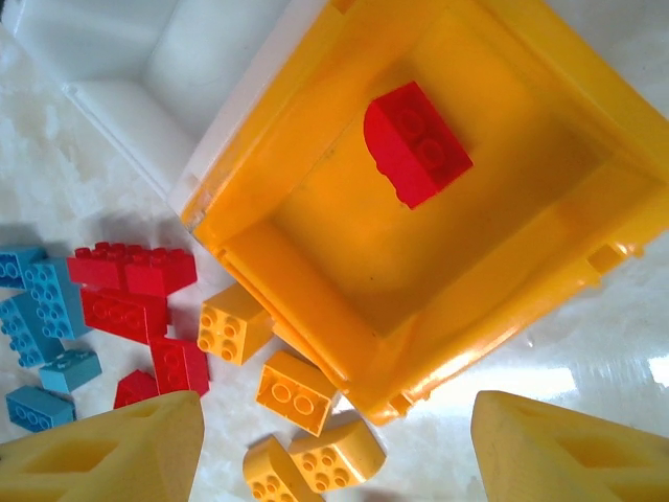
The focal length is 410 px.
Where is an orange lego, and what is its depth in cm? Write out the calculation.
Location: (294, 389)
Edge pixels: (262, 372), (330, 409)
Apparent size = sqrt((330 - 262)^2 + (409 - 372)^2) = 77 px
Actual size ≈ 4.8 cm
Depth = focal length * actual size / apparent size = 410 * 4.8 / 77 = 25.6 cm
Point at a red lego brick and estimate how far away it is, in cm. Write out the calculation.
Location: (416, 152)
Edge pixels: (378, 98), (443, 189)
Apparent size = sqrt((443 - 378)^2 + (189 - 98)^2) = 112 px
Actual size ≈ 4.7 cm
Depth = focal length * actual size / apparent size = 410 * 4.7 / 112 = 17.2 cm
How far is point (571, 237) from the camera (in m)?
0.14
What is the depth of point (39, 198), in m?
0.33
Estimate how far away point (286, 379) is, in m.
0.26
